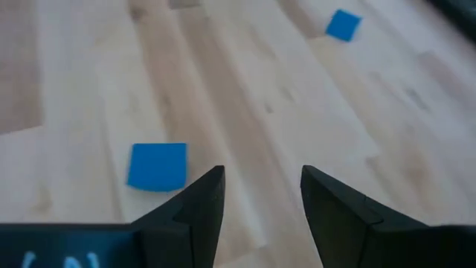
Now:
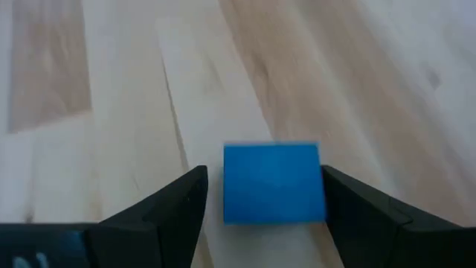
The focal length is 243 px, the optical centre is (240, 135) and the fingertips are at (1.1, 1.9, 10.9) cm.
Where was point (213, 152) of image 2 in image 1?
[127, 149]
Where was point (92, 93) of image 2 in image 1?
[44, 114]
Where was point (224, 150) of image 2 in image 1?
[133, 147]
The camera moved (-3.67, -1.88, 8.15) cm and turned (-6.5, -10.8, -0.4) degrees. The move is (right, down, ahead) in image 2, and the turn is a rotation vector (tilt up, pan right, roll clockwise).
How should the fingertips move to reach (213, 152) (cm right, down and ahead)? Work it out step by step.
In image 1: (127, 149)
Lens distortion: small
Without the rotation = (127, 149) rotated by (6.5, 10.8, 0.4) degrees = (179, 121)
Shift in x = 179 - 213 = -34 px
Pixels from centre = 179 - 240 = -61 px
Depth = (focal length * move right - pixels from centre * move ahead) / shift = (243 * (-3.67) - (-61) * 8.15) / (-34) = (-891.81 - (-497.15)) / (-34) = -394.66 / (-34) = 11.6 cm
Right of the camera = (x - centre x) * depth / focal length = (213 - 240) * 11.6 / 243 = -1.3 cm
Down from the camera = (y - centre y) * depth / focal length = (152 - 135) * 11.6 / 243 = 0.8 cm
From the fingertips = (right, down, depth) - fingertips = (-1.3, 0.8, 11.6) - (1.1, 1.9, 10.9) = (-2.4, -1.1, 0.7) cm
Between the fingers? maybe
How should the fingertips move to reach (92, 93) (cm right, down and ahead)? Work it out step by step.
In image 1: (44, 114)
Lens distortion: small, but the point shifts too little to triangulate reliably
Depth: about 13.6 cm
Right of the camera = (x - centre x) * depth / focal length = (92 - 240) * 13.6 / 243 = -8.3 cm
Down from the camera = (y - centre y) * depth / focal length = (93 - 135) * 13.6 / 243 = -2.4 cm
From the fingertips = (right, down, depth) - fingertips = (-8.3, -2.4, 13.6) - (1.1, 1.9, 10.9) = (-9.4, -4.3, 2.7) cm
Between the fingers? no
